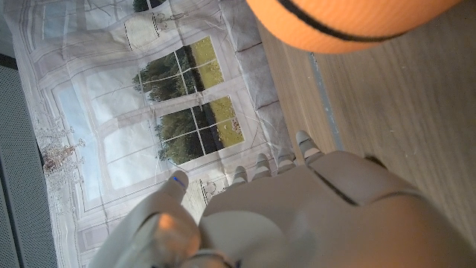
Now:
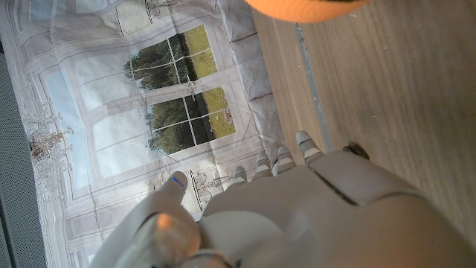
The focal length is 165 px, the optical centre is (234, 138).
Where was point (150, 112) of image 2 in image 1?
[159, 123]
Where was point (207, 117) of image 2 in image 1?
[215, 127]
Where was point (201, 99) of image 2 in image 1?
[208, 109]
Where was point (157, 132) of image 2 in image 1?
[166, 143]
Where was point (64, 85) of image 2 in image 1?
[76, 100]
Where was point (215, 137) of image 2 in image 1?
[223, 146]
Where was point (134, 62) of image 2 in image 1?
[143, 75]
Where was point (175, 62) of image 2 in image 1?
[183, 73]
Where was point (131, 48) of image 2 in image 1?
[139, 61]
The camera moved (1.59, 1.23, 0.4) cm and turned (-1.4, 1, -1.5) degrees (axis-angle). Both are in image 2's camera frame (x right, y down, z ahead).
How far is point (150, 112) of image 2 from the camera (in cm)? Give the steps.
Same point in image 1: (159, 123)
Lens distortion: small
Corrected for the turn = (159, 123) rotated by (1.4, -1, 1.5) degrees = (156, 117)
Shift in x = 156 - 150 = 6 px, too small to triangulate
Depth by eye ≈ 48.9 cm
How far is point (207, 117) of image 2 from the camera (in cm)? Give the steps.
Same point in image 1: (215, 127)
Lens distortion: small
Corrected for the turn = (215, 127) rotated by (1.4, -1, 1.5) degrees = (212, 122)
Shift in x = 212 - 207 = 5 px, too small to triangulate
Depth by eye ≈ 50.4 cm
